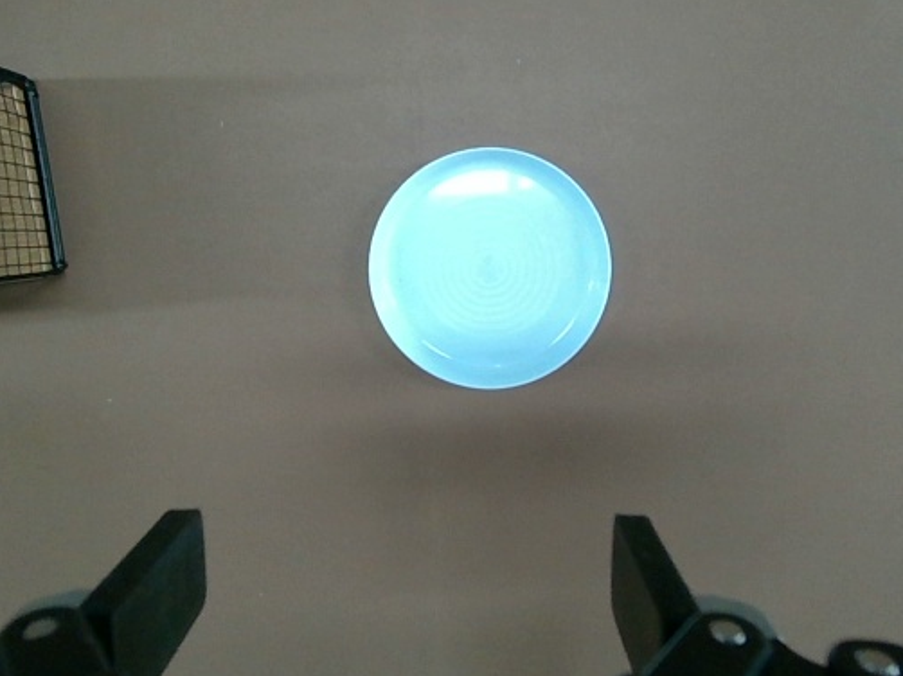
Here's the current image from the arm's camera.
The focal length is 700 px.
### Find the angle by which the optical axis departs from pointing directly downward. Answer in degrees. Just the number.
11

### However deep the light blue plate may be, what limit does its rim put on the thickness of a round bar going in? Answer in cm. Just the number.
17.2

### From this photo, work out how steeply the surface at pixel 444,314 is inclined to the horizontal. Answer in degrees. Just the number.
3

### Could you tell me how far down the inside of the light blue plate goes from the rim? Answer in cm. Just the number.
1.3

